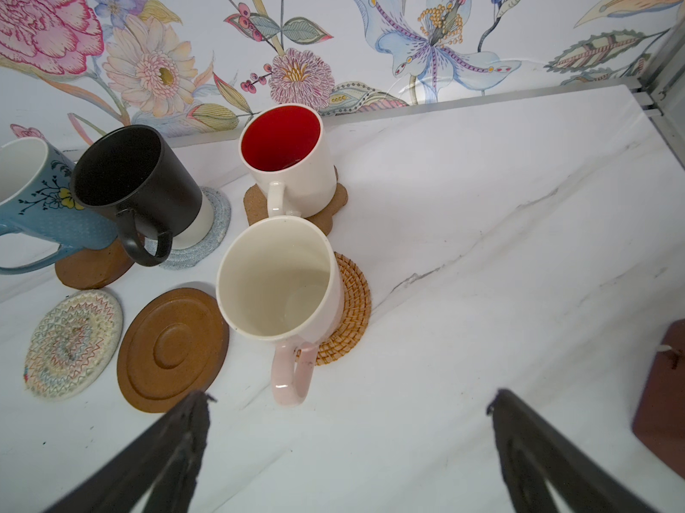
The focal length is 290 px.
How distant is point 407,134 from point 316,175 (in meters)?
0.160

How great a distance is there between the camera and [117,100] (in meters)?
0.412

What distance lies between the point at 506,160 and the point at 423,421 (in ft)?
0.898

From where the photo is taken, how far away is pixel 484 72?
0.379 metres

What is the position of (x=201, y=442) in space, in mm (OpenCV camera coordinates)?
(-44, 54, 93)

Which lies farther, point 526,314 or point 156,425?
point 526,314

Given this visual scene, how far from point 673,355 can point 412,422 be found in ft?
0.662

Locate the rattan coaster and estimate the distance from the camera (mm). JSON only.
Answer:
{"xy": [354, 302], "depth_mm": 280}

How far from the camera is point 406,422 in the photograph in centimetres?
24.0

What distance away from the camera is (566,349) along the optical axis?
9.52 inches

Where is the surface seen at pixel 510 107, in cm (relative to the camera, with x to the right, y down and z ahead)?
(21.3, -17.8, 35.5)

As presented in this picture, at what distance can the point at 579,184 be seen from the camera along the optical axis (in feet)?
0.983

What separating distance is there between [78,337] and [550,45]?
0.632m

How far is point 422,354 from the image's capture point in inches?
10.16

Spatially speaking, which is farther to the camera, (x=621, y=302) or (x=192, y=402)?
(x=621, y=302)

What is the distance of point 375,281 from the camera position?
29.1 centimetres

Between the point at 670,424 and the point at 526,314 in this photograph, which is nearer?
the point at 670,424

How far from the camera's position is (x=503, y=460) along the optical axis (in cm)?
9.1

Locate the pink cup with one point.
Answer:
[277, 284]
